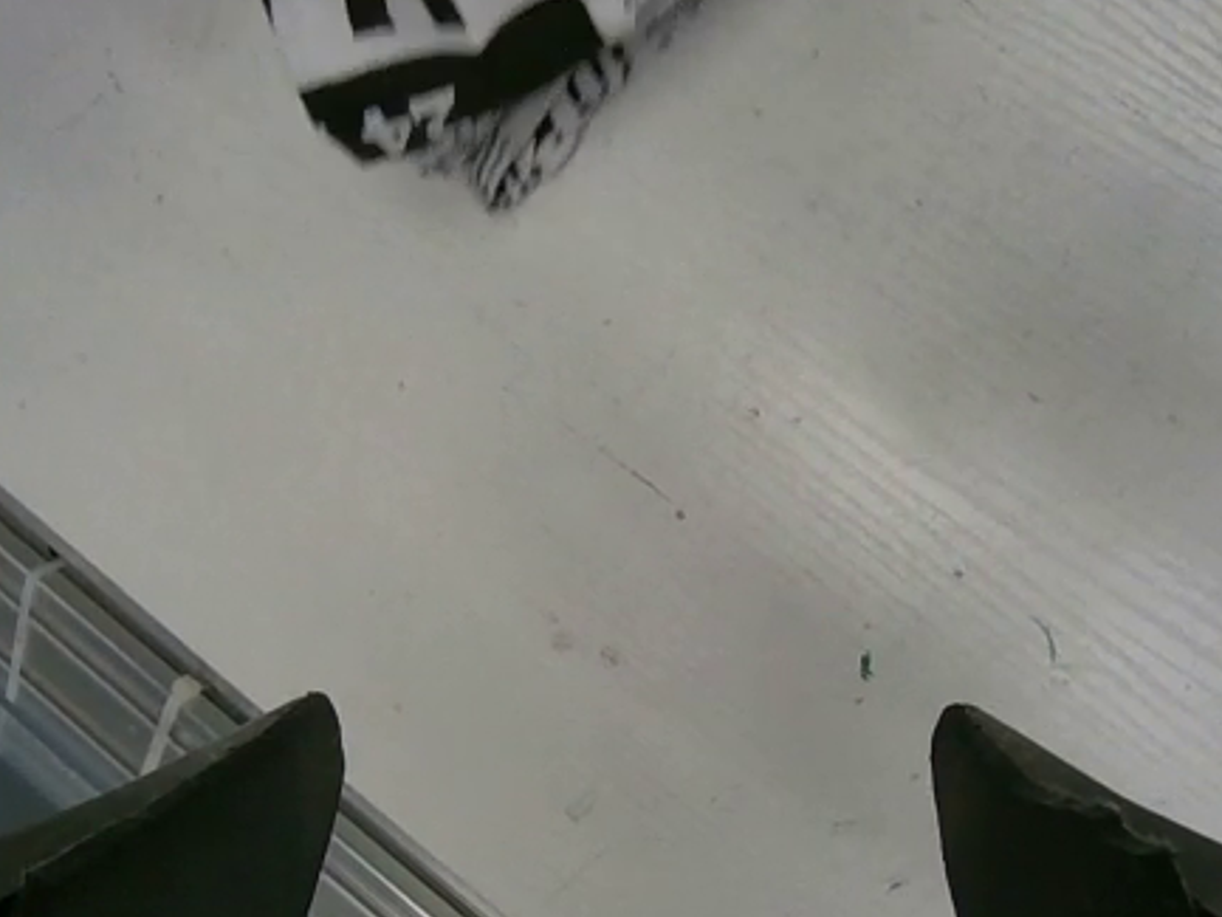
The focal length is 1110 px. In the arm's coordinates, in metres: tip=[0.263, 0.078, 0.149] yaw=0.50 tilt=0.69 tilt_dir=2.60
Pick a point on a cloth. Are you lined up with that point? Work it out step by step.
Cloth: pixel (450, 40)
Going straight down, the gripper lands at: (871, 518)
Error right in the image ≈ -0.107 m
Error up in the image ≈ 0.109 m
Image right, in the arm's axes = (cos(yaw), sin(yaw)) = (cos(0.50), sin(0.50)) = (0.878, 0.479)
Image up, in the arm's axes = (-sin(yaw), cos(yaw)) = (-0.479, 0.878)
Move = error right · image right + error up · image up = -0.107 · (0.878, 0.479) + 0.109 · (-0.479, 0.878) = (-0.146, 0.044) m
Target = tip + move = (0.263, 0.078) + (-0.146, 0.044) = (0.117, 0.122) m
Distance to move = √((-0.146)² + 0.044²) = 0.152 m
Lined up (within 0.02 m)? 0.152 ≥ 0.02, so no
